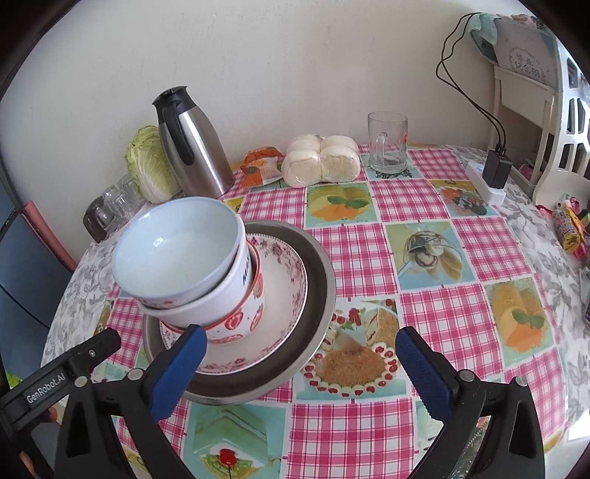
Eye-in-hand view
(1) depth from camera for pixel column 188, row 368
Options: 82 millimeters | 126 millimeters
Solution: 82 millimeters
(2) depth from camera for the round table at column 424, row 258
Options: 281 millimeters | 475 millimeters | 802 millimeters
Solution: 281 millimeters
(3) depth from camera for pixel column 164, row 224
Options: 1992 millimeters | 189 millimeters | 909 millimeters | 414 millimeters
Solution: 189 millimeters
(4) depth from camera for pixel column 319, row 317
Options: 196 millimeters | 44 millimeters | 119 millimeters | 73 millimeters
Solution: 196 millimeters
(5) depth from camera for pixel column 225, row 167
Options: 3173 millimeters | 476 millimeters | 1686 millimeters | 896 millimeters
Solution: 476 millimeters
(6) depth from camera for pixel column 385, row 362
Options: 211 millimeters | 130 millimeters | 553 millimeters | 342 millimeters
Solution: 211 millimeters
